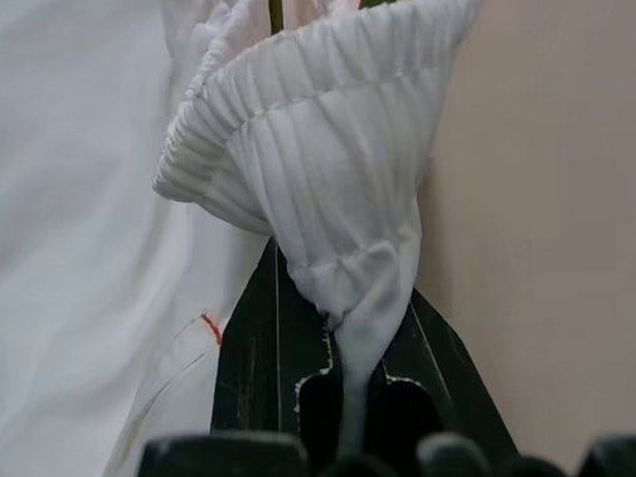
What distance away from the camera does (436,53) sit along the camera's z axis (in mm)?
60

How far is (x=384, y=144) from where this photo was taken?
60 mm

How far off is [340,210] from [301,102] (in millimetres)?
14

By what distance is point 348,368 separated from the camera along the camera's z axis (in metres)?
0.06

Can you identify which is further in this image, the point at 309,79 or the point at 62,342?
the point at 62,342

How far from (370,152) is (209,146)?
0.02m

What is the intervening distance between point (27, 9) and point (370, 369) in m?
0.23

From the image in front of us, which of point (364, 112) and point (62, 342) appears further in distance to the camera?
point (62, 342)

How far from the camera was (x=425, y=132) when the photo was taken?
0.06 metres

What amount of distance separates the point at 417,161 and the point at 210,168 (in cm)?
2.8

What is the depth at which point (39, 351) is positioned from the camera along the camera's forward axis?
0.17 meters

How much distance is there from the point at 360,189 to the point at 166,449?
35 millimetres

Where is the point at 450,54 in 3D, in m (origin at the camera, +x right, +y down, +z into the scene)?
(0.017, -0.023, 0.063)

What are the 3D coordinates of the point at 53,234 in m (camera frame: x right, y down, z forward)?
(-0.100, -0.002, 0.183)

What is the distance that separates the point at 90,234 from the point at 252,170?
0.14 meters

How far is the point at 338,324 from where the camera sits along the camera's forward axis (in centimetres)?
6.3

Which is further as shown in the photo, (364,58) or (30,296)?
(30,296)

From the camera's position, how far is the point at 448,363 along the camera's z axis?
6.3 cm

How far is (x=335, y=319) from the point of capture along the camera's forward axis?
0.207 feet

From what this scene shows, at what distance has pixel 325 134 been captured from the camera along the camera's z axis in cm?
5.8

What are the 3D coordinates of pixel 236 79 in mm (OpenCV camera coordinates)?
(-10, -19, 59)
